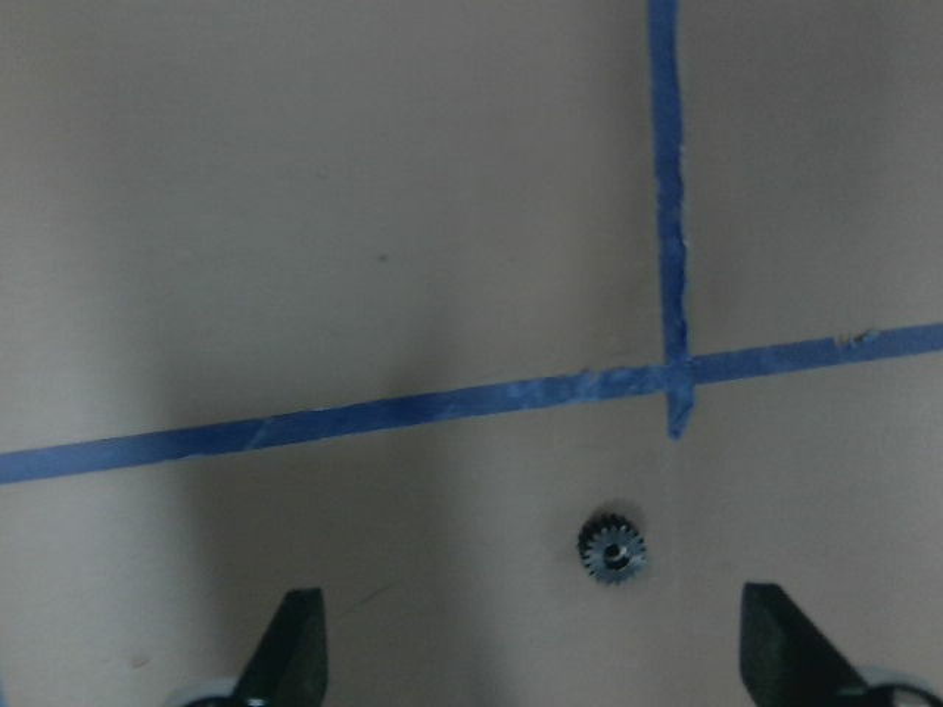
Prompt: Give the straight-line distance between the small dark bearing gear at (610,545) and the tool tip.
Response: 3.2 inches

